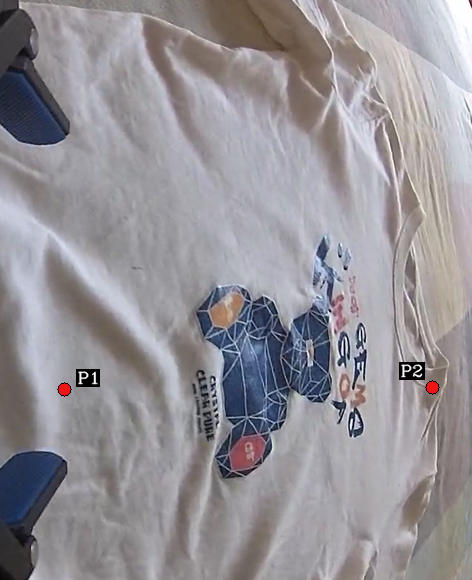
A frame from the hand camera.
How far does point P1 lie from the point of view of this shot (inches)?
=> 6.8
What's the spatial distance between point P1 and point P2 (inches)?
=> 15.1
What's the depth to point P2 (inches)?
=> 17.4
